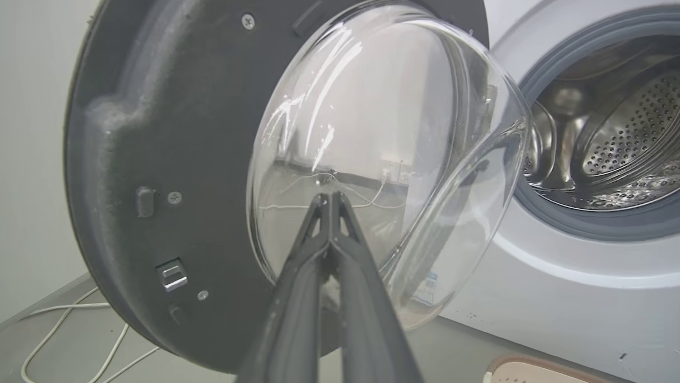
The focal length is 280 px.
<question>Do you think the spot at pixel (586, 77) or the spot at pixel (611, 231) is closer to the camera?
[A] the spot at pixel (586, 77) [B] the spot at pixel (611, 231)</question>
<answer>B</answer>
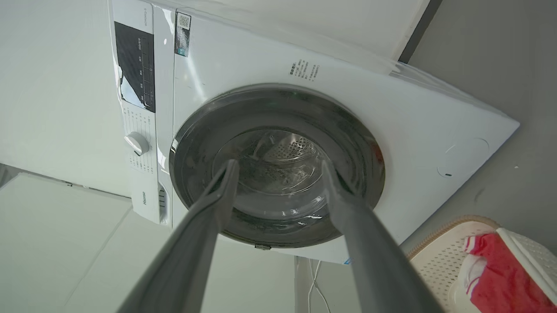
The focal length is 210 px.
<question>Do you think the spot at pixel (78, 225) or the spot at pixel (170, 253) is closer to the camera?
[A] the spot at pixel (78, 225) [B] the spot at pixel (170, 253)</question>
<answer>B</answer>
